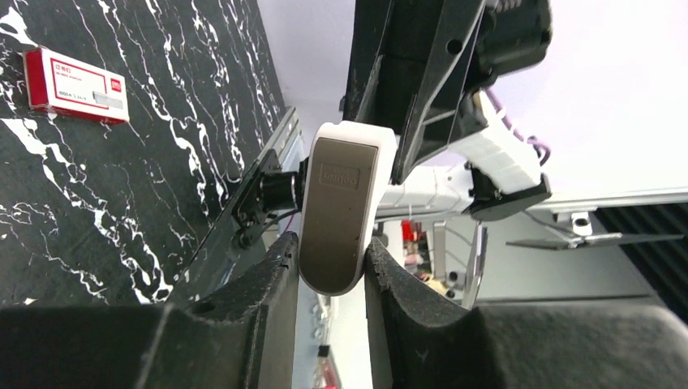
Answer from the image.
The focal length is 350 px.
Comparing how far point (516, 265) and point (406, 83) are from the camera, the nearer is point (406, 83).
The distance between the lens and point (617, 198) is 31.7 inches.
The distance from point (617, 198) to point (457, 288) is 16.9 inches.
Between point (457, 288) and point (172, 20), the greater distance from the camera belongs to point (457, 288).
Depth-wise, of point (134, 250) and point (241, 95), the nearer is point (134, 250).
